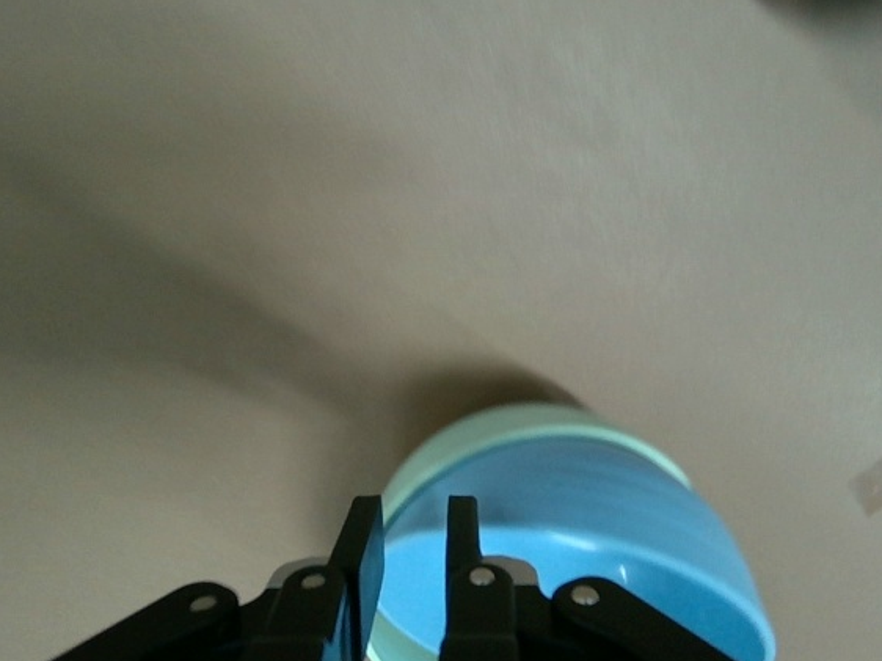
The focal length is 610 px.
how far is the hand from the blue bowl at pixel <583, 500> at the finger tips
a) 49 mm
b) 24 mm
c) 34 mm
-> a)
